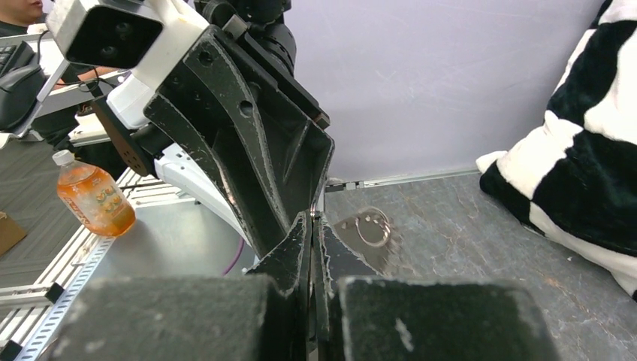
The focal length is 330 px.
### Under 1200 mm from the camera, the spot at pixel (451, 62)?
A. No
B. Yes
B

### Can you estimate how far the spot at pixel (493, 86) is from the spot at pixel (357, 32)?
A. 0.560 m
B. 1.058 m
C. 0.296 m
C

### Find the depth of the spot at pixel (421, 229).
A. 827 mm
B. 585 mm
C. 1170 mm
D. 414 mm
B

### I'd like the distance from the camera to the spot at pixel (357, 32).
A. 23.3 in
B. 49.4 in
A

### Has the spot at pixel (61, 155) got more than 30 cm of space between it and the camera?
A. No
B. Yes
B

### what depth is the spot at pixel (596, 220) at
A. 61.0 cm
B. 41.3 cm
B

